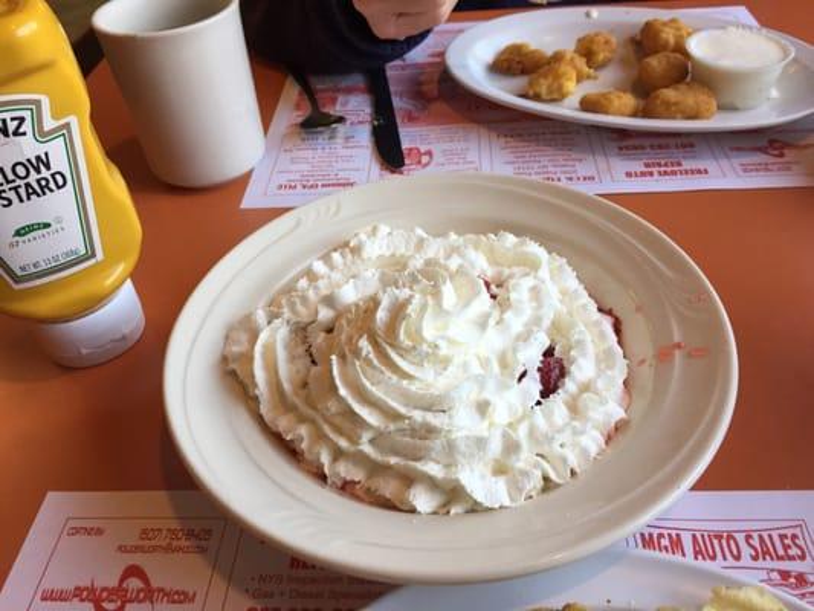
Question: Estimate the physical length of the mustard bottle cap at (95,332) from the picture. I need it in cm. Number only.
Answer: 5.1

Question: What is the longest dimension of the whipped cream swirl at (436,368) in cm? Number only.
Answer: 17.1

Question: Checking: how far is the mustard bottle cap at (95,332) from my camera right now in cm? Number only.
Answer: 53.4

